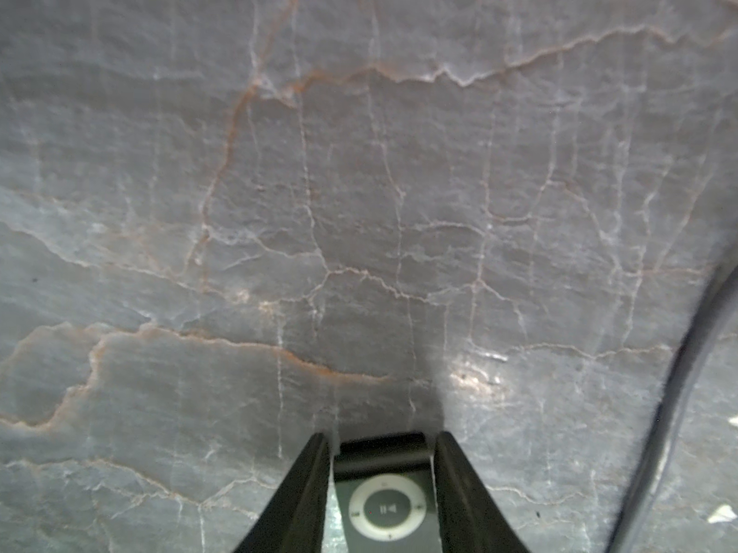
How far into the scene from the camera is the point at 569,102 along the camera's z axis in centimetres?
6.7

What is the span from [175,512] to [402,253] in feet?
0.346

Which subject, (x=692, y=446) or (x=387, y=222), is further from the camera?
(x=692, y=446)

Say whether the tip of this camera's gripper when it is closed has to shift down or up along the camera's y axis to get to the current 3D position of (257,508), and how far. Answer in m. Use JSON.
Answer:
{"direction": "down", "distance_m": 0.020}

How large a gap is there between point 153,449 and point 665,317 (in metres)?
0.149

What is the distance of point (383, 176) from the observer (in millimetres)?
71

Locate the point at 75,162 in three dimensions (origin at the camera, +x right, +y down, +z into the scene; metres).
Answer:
(-0.065, -0.024, 0.071)

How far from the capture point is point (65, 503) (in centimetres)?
9.9

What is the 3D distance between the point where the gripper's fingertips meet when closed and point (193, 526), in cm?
6.6

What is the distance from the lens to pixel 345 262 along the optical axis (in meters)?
0.077

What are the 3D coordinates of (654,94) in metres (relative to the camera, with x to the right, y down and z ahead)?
(0.064, -0.038, 0.067)

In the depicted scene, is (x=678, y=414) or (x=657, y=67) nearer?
(x=657, y=67)

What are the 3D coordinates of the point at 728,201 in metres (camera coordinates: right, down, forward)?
(0.089, -0.017, 0.073)

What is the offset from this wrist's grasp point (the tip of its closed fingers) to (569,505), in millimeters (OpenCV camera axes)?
(63, 21, 5)

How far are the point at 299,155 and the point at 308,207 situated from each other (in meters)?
0.011

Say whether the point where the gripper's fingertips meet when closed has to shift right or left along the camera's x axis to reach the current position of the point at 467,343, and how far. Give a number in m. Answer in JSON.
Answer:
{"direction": "right", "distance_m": 0.024}

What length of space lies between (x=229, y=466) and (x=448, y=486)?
65mm

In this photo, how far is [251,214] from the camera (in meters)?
0.074

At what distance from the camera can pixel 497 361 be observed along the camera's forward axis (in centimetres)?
8.5

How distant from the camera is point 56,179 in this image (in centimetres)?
7.1

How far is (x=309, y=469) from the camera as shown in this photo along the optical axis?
0.253 feet

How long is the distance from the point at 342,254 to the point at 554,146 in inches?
2.15

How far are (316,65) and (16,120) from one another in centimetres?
6.5

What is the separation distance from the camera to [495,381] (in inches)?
3.43

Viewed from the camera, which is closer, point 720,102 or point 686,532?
point 720,102
